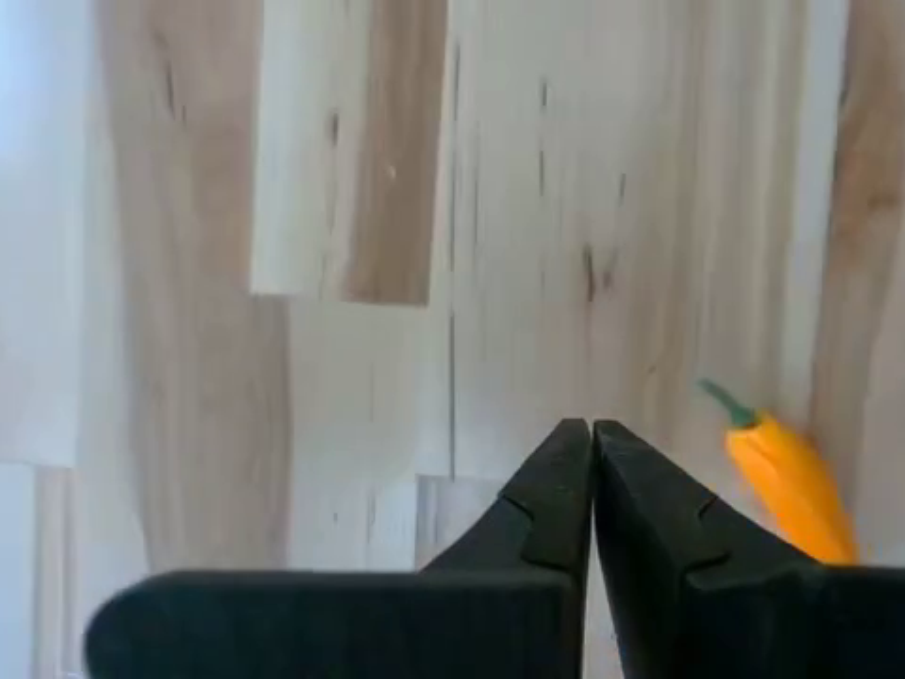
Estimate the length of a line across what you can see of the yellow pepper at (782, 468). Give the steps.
Actual size ~ 1.5 cm
Endpoints: (754, 488), (811, 448)
Size in pixels = sqrt((811 - 754)**2 + (488 - 448)**2) = 70 px
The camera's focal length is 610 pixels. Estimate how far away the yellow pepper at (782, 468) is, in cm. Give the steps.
Depth = focal length * actual size / size in pixels = 610 * 1.5 / 70 = 13.1 cm
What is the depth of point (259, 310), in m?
0.145
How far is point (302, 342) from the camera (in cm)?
14.5
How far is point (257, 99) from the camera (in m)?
0.142
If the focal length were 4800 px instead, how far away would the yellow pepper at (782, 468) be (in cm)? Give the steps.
Depth = focal length * actual size / size in pixels = 4800 * 1.5 / 70 = 102.9 cm
